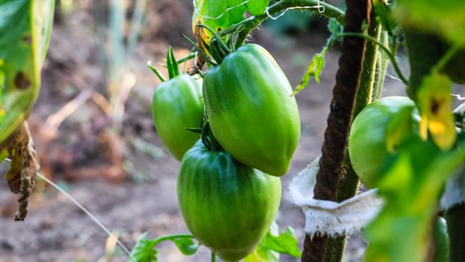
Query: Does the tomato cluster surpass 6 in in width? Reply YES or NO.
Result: NO
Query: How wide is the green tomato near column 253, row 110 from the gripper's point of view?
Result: approximately 2.2 in
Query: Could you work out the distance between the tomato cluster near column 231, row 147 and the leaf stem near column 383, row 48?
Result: approximately 6.2 in
